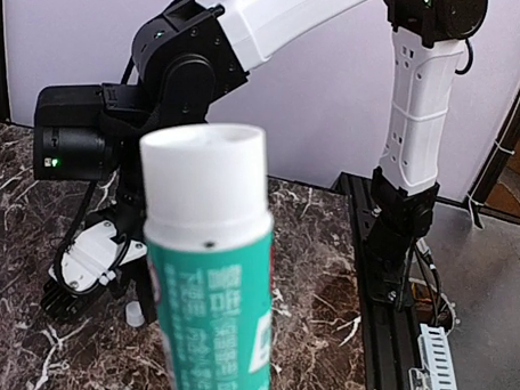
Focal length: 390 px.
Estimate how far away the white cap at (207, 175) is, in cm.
5.1
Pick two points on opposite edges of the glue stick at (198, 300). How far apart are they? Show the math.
Real span ≈ 1.7 cm
Edge pixels: (156, 303), (269, 297)
Span in pixels = √((269 − 156)² + (303 − 297)²) = 113 px
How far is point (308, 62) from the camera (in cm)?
61.6
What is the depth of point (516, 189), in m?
2.464
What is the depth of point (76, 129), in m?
0.265
